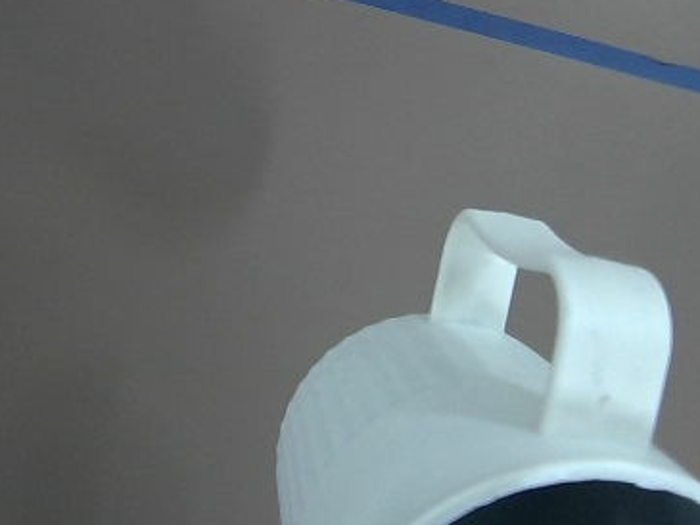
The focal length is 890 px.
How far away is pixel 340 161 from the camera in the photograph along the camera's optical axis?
1.251 ft

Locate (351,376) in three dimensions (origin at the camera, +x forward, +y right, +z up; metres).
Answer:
(0.195, 0.000, -0.024)

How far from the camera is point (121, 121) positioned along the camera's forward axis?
36.3 cm

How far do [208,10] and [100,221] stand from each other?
0.328 feet

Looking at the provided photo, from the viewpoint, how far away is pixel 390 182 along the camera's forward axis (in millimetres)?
386

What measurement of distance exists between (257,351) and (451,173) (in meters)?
0.113

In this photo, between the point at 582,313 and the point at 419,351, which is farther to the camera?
the point at 419,351

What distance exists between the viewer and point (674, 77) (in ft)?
1.324

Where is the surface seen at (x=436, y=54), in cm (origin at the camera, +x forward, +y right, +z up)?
(38.4, 3.7, 8.9)

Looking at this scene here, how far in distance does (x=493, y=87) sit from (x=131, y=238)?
168mm

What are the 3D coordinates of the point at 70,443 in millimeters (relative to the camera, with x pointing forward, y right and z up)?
(373, -118, -77)

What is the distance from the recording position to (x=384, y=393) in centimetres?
18.2

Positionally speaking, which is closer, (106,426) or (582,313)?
(582,313)

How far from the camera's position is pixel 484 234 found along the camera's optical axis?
201 millimetres

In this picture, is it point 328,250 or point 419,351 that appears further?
point 328,250

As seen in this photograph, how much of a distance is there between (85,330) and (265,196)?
95 mm

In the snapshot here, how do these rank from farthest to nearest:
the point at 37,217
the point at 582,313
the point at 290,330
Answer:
the point at 290,330 > the point at 37,217 > the point at 582,313

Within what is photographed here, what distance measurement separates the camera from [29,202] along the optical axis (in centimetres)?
36.0

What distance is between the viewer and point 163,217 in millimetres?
370

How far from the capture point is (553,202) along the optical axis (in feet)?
1.310

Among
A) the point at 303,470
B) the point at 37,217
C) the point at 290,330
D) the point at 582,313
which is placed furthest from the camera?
the point at 290,330

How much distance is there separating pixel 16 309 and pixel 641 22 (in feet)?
0.971

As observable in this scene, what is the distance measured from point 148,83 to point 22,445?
0.530 feet
